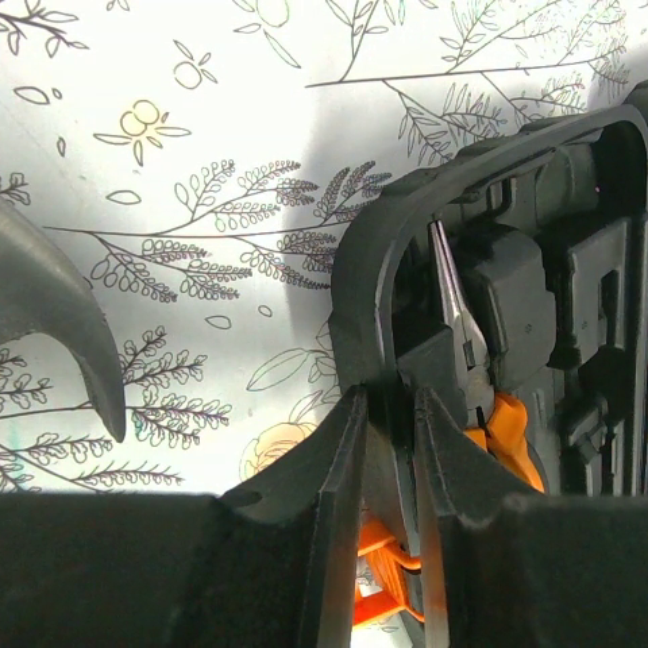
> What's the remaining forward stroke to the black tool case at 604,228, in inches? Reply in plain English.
The fingertips would draw level with the black tool case at 604,228 after a forward move of 3.0 inches.
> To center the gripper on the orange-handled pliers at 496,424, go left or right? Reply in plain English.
With respect to the fingers, the orange-handled pliers at 496,424 are located on the right.
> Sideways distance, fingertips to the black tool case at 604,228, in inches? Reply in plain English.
Measured left/right from the fingertips, the black tool case at 604,228 sits 3.2 inches to the right.
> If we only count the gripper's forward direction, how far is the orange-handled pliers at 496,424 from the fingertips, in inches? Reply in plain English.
The approach depth from the fingertips to the orange-handled pliers at 496,424 is about 0.4 inches.
